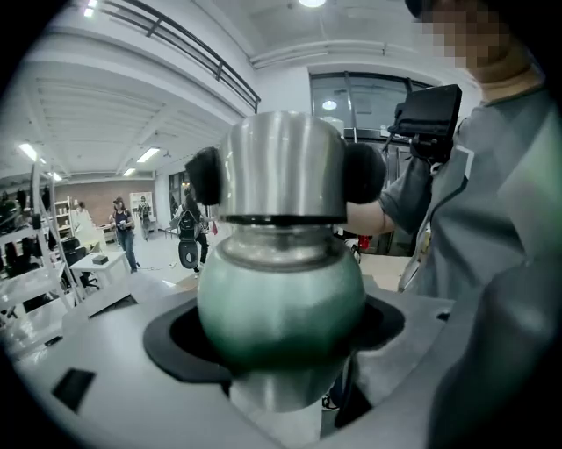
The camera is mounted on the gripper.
[request] So how far away from us is the spot at (234, 103) in this picture? [metres] Roughly is fine. Return JSON.
[reply] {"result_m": 1.6}
[request] For the log: distance between the spot at (193, 153) and the spot at (176, 128)? [metres] Roughly is fine. Return JSON.
[reply] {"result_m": 1.7}
[request] When you look at this photo, can you tell me which of the two, the spot at (195, 112) or the spot at (372, 137), is positioned farther away from the camera that took it? Return JSON.
[reply] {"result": "spot at (372, 137)"}
[request] Straight-line distance, the spot at (310, 107) to the spot at (372, 137)? [metres] Roughly is fine. Return JSON.
[reply] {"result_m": 1.5}
[request] Along the viewing direction, how far away is the spot at (310, 107)? [metres] Roughly is fine. Return JSON.
[reply] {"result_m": 2.4}
